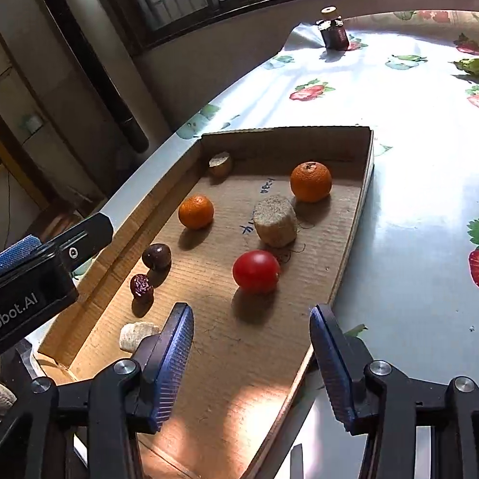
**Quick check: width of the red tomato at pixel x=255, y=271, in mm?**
About 33 millimetres, judging by the image.

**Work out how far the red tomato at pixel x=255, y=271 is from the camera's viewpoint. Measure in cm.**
Looks like 19.1 centimetres.

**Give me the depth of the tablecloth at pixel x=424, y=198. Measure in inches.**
I'd say 8.2 inches.

